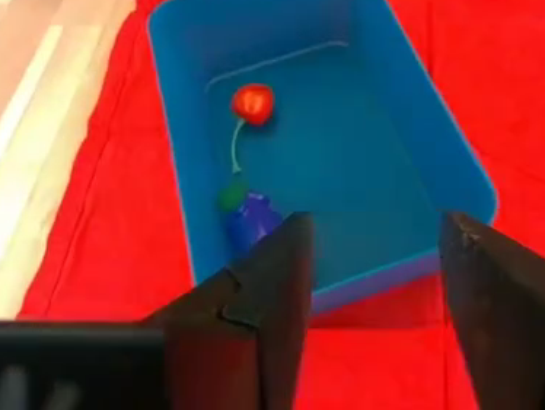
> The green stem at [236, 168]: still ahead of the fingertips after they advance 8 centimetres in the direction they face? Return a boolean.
True
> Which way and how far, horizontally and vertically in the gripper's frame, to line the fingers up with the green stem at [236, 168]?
Left by 61 millimetres / down by 48 millimetres
